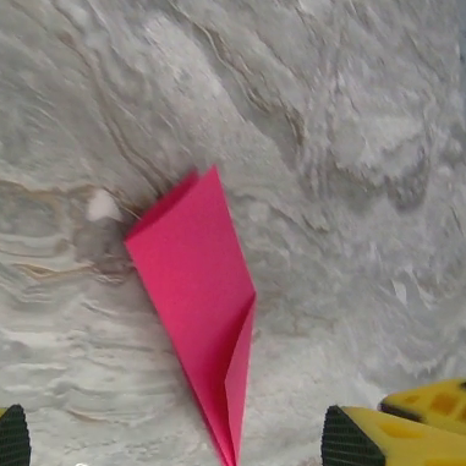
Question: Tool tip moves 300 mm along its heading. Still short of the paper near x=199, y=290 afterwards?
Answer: No.

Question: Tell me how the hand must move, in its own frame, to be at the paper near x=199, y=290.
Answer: Right 1.6 cm / down 7.9 cm / forward 19.2 cm.

